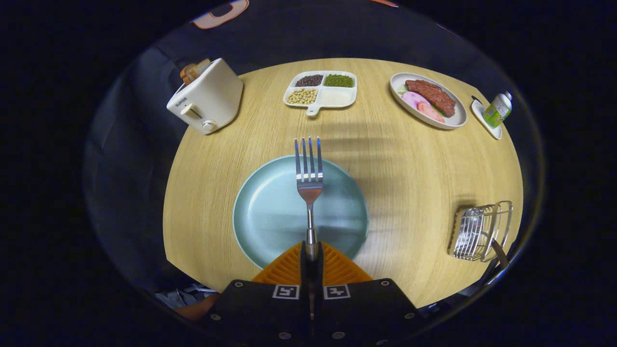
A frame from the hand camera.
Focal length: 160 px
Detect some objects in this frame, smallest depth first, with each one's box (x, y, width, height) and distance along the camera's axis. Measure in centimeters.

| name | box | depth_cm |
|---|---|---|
| light blue plate | [233, 156, 135, 112] | 24.6 |
| white toaster | [167, 58, 76, 76] | 25.3 |
| white divided tray | [283, 70, 74, 47] | 29.9 |

